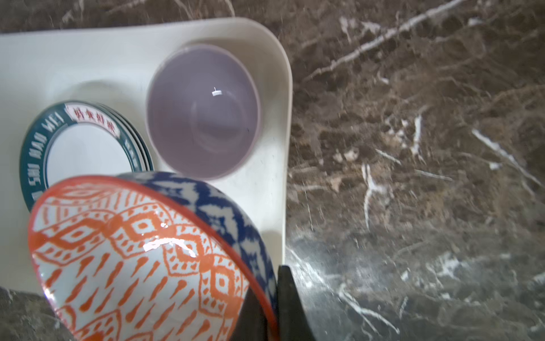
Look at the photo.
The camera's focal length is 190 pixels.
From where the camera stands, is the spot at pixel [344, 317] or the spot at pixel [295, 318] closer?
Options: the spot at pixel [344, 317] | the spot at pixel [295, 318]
the spot at pixel [295, 318]

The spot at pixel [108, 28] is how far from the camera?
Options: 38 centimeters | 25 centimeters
25 centimeters

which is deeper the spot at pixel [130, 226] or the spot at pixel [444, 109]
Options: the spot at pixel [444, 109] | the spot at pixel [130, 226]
the spot at pixel [444, 109]

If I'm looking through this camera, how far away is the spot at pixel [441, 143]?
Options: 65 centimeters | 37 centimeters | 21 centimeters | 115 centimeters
21 centimeters

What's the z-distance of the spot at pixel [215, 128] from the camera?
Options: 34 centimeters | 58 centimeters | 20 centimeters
20 centimeters

